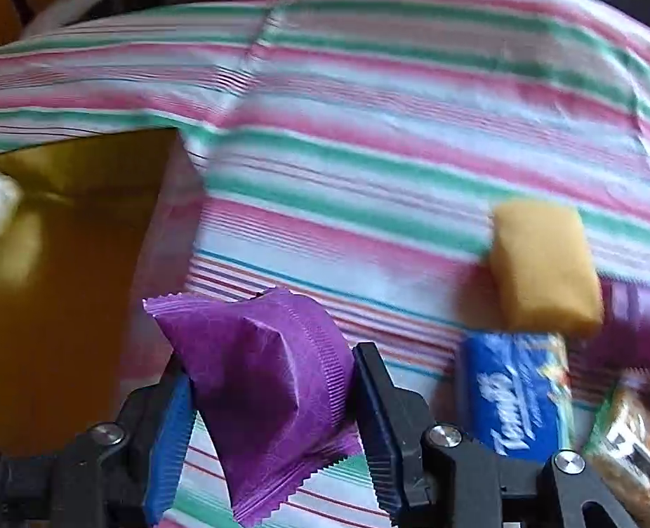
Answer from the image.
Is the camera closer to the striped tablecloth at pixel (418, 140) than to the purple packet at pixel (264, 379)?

nope

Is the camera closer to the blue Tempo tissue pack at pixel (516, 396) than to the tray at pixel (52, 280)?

yep

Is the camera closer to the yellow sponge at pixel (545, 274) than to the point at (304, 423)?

nope

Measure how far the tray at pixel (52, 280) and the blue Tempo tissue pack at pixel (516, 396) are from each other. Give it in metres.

~0.278 m

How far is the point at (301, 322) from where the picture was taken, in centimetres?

~10.9 cm

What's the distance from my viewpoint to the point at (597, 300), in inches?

~7.5 in

